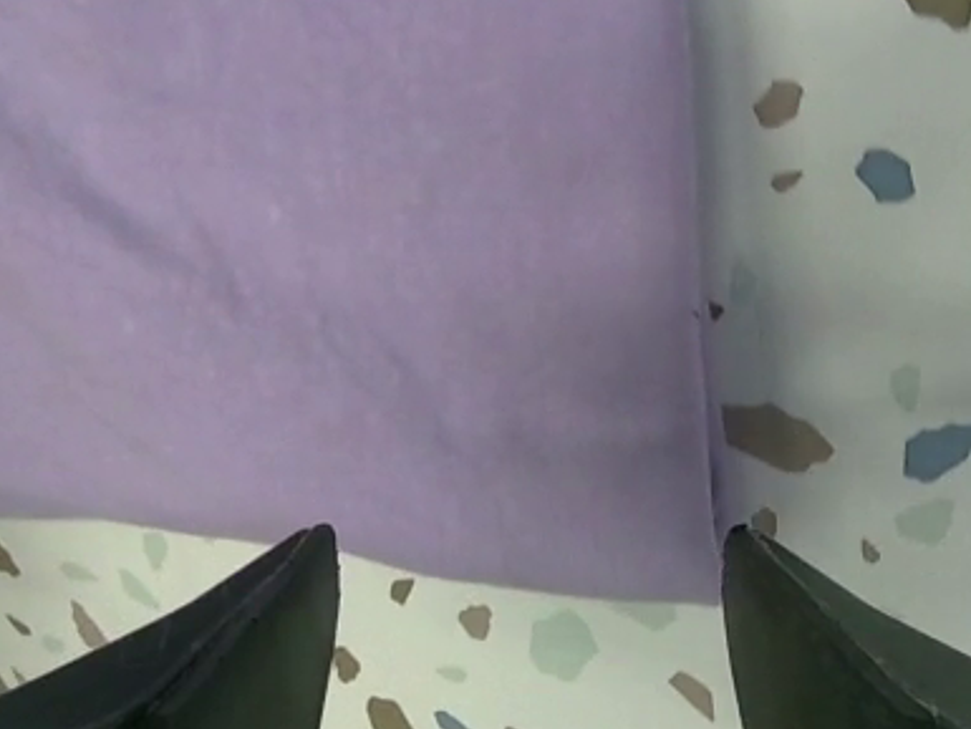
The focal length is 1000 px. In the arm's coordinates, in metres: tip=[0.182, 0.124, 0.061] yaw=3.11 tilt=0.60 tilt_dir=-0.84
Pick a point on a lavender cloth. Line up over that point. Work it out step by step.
Lavender cloth: pixel (240, 145)
Going straight down, the gripper lands at: (641, 418)
Offset right in the image ≈ -0.090 m
Offset up in the image ≈ 0.044 m
Image right, in the arm's axes = (cos(yaw), sin(yaw)) = (cos(3.11), sin(3.11)) = (-1.000, 0.032)
Image up, in the arm's axes = (-sin(yaw), cos(yaw)) = (-0.032, -1.000)
Move = offset right × image right + offset up × image up = -0.090 × (-1.000, 0.032) + 0.044 × (-0.032, -1.000) = (0.089, -0.047) m
New position = tip + move = (0.182, 0.124) + (0.089, -0.047) = (0.271, 0.077) m
Distance to move = √(0.089² + (-0.047)²) = 0.101 m
Lined up before the move (within 0.02 m)? 0.101 ≥ 0.02, so no
